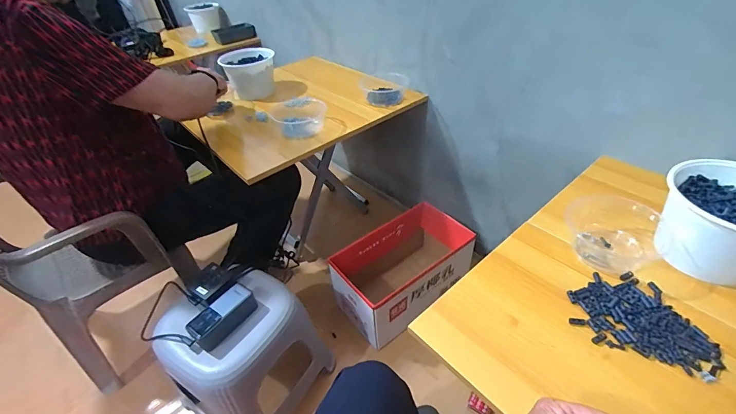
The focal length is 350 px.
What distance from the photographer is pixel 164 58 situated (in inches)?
63.18

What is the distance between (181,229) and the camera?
0.847 meters

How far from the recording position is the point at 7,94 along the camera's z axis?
0.636m

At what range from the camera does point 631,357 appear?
16.37 inches

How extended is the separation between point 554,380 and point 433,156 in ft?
2.653

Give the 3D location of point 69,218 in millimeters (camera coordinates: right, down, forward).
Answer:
(-652, 24, 773)

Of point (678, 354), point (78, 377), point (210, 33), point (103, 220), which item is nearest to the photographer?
point (678, 354)

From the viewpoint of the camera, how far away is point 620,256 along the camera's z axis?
517mm

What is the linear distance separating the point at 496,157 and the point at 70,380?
1.244 metres

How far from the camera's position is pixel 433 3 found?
2.811 feet

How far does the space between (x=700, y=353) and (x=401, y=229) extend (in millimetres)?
739

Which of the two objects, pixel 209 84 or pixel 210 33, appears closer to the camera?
pixel 209 84

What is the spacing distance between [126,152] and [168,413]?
0.622m

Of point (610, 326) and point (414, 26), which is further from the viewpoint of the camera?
point (414, 26)

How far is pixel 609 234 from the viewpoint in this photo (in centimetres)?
54.3

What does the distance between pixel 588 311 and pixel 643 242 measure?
0.148 meters

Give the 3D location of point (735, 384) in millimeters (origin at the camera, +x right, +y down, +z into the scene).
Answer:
(398, 192, 383)

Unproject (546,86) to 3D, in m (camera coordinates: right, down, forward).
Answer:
(0.387, -0.262, 0.766)

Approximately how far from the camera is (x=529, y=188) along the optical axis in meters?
0.885

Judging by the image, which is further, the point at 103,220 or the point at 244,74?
the point at 244,74

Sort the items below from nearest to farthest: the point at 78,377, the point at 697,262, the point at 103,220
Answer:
the point at 697,262, the point at 103,220, the point at 78,377

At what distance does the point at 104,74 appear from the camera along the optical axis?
73.2cm

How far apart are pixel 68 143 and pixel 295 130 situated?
45.7cm
